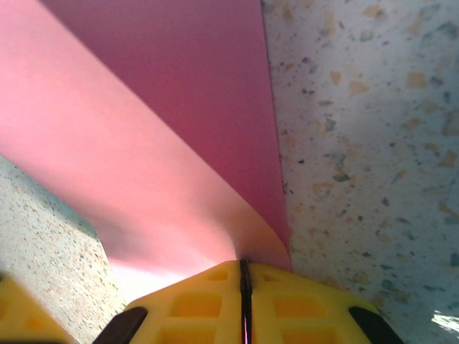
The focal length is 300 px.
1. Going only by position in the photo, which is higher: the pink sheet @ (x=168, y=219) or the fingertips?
the pink sheet @ (x=168, y=219)
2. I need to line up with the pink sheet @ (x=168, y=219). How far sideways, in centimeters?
left by 2.7 centimeters
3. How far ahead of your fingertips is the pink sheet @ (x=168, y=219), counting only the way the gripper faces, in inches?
around 0.6 inches
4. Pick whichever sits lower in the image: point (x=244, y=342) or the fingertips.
point (x=244, y=342)
